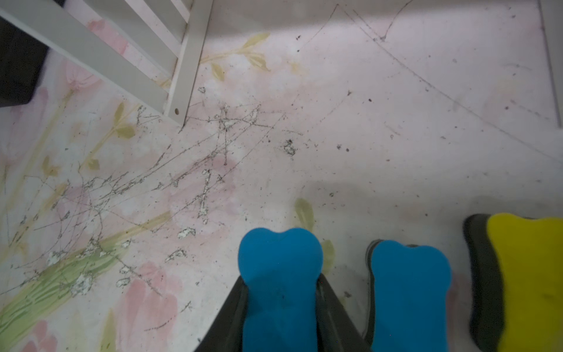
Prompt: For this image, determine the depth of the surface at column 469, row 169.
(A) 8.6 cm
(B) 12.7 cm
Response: B

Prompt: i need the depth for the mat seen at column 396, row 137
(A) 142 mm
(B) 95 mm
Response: A

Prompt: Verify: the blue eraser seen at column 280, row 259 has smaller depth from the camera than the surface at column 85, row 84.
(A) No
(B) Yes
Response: B

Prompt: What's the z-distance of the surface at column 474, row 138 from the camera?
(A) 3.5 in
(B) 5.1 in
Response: B

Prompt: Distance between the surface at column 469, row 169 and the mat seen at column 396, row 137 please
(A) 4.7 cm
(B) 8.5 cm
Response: A

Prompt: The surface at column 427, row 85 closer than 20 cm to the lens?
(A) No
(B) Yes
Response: B

